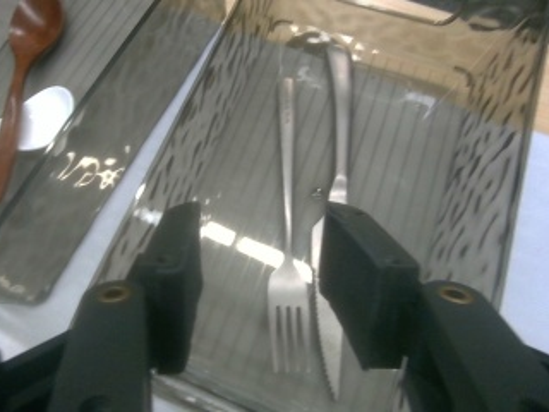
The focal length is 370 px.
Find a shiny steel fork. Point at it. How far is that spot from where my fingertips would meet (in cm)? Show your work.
Where the fingertips would meet: pixel (257, 228), depth ≈ 11.2 cm
Shiny steel fork: pixel (287, 287), depth ≈ 22.3 cm
Forward = object depth - fingertip depth = 22.3 - 11.2 = 11.1 cm
Right of the fingertips ≈ 2.7 cm
Down from the fingertips ≈ 4.2 cm
Total distance = sqrt(forward^2 + right^2 + down^2) = sqrt(11.1^2 + 2.7^2 + 4.2^2) = 12.2 cm
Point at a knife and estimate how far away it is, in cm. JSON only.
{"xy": [340, 62], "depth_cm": 26.4}
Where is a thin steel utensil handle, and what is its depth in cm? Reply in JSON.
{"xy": [287, 81], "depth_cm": 26.8}
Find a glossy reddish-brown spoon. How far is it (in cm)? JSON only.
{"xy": [36, 21], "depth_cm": 27.3}
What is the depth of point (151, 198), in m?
0.180
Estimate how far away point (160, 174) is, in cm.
18.1
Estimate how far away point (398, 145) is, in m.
0.249
